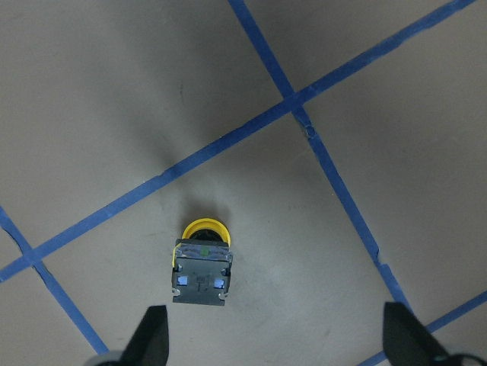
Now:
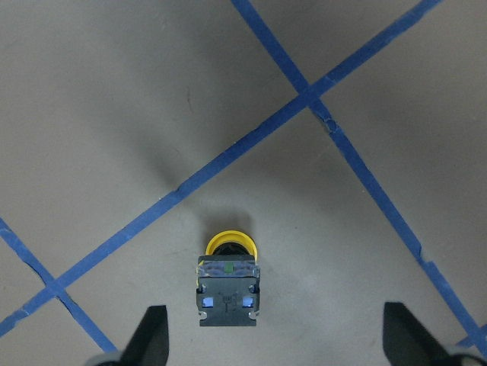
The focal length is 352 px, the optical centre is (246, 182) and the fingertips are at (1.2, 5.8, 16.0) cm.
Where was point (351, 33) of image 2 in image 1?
[336, 50]
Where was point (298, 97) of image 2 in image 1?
[283, 102]
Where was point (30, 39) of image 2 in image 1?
[34, 14]
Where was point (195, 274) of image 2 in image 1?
[170, 256]
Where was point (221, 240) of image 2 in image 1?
[198, 226]
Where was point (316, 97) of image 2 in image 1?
[299, 104]
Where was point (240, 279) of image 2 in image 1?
[214, 262]
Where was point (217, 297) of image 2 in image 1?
[191, 277]
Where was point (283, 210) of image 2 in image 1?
[258, 204]
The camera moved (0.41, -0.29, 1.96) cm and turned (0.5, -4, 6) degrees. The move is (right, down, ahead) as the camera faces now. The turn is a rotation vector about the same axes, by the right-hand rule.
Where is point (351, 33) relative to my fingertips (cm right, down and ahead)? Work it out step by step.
Match in image 1: (336, 50)
Lens distortion: small
With the camera's turn undone = (336, 50) rotated by (-0.5, 4, -6) degrees = (348, 41)
Shift in y = 41 - 33 = 8 px, too small to triangulate
Depth by eye ~ 24.8 cm
Right of the camera = (x - centre x) * depth / focal length = (351 - 246) * 24.8 / 352 = 7.4 cm
Down from the camera = (y - centre y) * depth / focal length = (33 - 182) * 24.8 / 352 = -10.5 cm
From the fingertips = (right, down, depth) - fingertips = (7.4, -10.5, 24.8) - (1.2, 5.8, 16.0) = (6.2, -16.3, 8.8) cm
Is that point where the fingertips would close? no
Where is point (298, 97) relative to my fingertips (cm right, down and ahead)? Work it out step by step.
Match in image 1: (283, 102)
Lens distortion: small
With the camera's turn undone = (283, 102) rotated by (-0.5, 4, -6) degrees = (299, 100)
Shift in y = 100 - 97 = 3 px, too small to triangulate
Depth by eye ~ 25.4 cm
Right of the camera = (x - centre x) * depth / focal length = (298 - 246) * 25.4 / 352 = 3.8 cm
Down from the camera = (y - centre y) * depth / focal length = (97 - 182) * 25.4 / 352 = -6.1 cm
From the fingertips = (right, down, depth) - fingertips = (3.8, -6.1, 25.4) - (1.2, 5.8, 16.0) = (2.6, -11.9, 9.4) cm
Is that point where the fingertips would close? no
